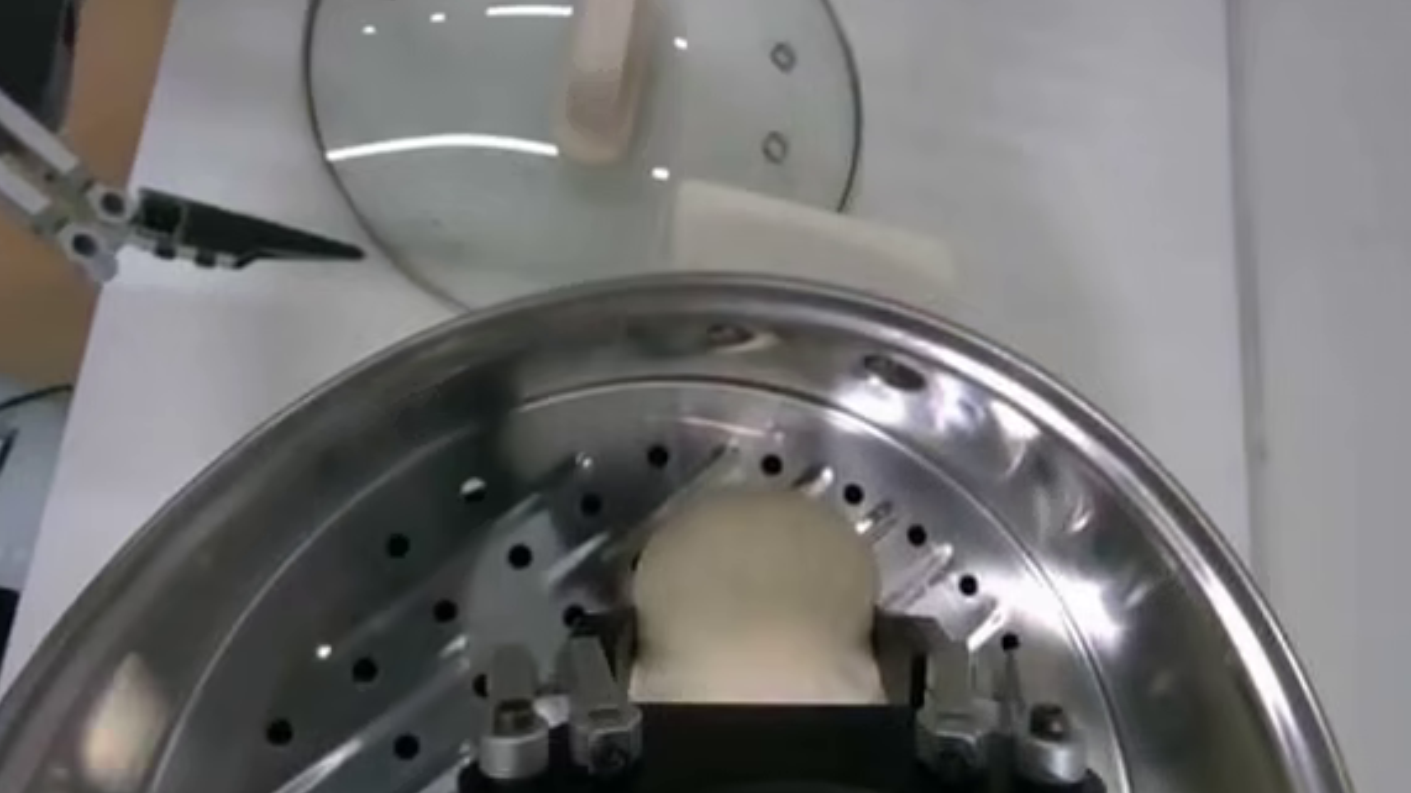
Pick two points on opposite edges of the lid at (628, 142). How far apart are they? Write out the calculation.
Actual size ≈ 26.8 cm
Opposite edges: (322, 142), (858, 142)
Size in pixels = 858 - 322 = 536 px
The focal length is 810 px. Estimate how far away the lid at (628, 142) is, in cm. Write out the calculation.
Depth = focal length · actual size / size in pixels = 810 · 26.8 / 536 = 40.5 cm
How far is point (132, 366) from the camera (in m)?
0.352
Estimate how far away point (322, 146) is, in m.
0.382
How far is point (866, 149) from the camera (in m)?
0.438
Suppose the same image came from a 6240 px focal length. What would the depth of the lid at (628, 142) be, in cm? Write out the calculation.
Depth = focal length · actual size / size in pixels = 6240 · 26.8 / 536 = 312.0 cm
